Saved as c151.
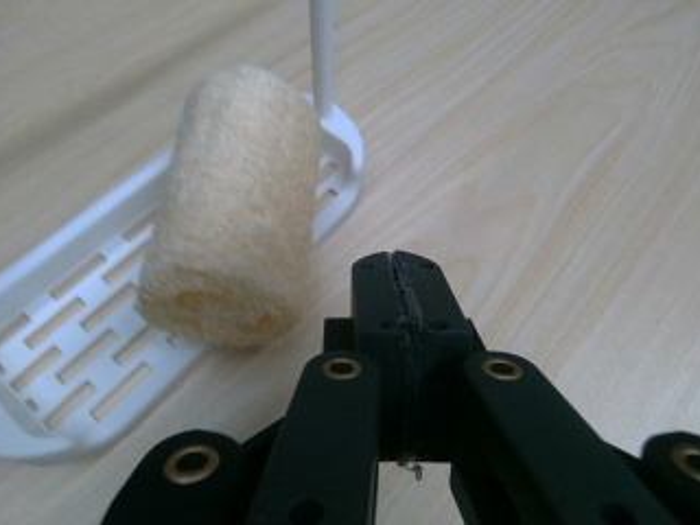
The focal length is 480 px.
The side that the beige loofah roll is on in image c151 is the left.
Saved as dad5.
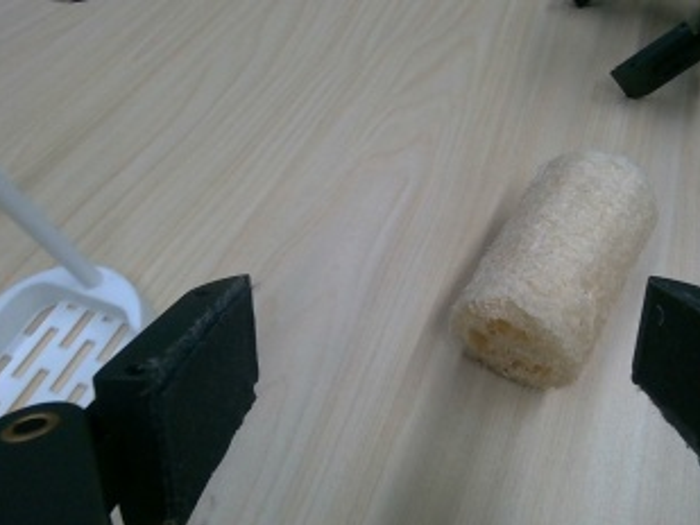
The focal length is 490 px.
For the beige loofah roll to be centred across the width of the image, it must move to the left.
